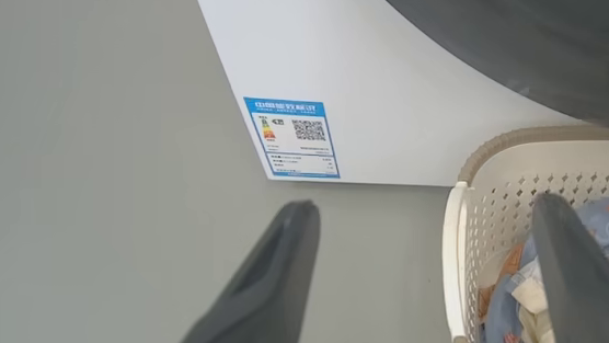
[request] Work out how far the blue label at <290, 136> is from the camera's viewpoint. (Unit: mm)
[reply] 469 mm.
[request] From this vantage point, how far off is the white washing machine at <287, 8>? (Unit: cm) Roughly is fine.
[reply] 36 cm.
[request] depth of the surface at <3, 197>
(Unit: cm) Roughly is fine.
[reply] 59 cm.
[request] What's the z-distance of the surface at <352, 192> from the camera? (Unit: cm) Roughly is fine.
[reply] 53 cm.
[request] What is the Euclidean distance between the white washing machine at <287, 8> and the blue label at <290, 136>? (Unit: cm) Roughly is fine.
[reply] 14 cm.
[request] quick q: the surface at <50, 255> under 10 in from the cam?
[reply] No.
